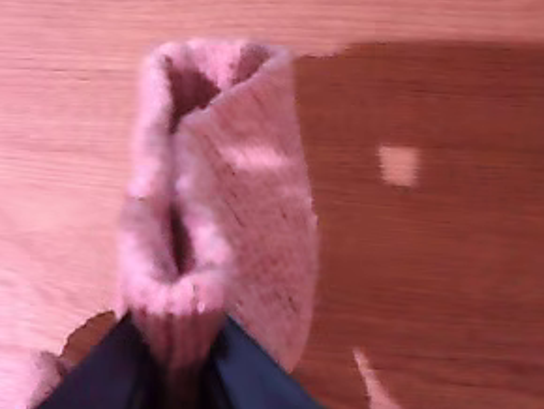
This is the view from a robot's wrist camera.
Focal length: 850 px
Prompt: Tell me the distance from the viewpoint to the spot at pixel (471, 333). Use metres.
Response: About 0.337 metres from the camera.

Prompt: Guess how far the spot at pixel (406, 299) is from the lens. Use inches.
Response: The depth is 13.2 inches.

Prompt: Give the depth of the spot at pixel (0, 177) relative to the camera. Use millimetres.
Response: I'd say 312 millimetres.

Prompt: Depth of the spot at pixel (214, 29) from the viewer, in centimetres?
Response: That's 33.1 centimetres.

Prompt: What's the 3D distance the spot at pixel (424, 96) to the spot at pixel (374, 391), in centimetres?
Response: That's roughly 11.5 centimetres.

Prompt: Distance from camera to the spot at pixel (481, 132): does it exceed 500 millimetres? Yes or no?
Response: No.

